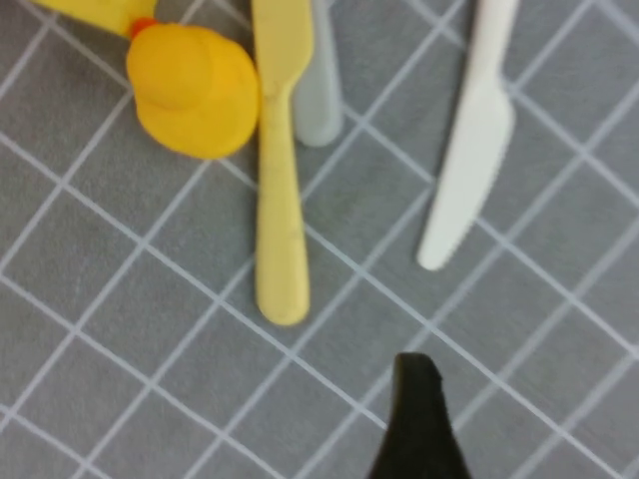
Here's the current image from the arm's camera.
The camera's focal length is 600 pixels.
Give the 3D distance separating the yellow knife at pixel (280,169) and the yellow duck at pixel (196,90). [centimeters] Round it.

Roughly 5 cm.

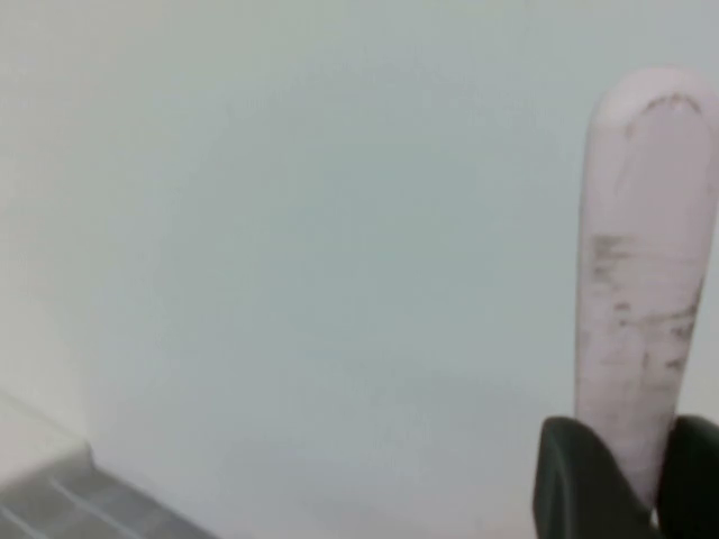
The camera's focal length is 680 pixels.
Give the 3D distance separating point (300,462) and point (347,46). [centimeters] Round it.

Roughly 25 cm.

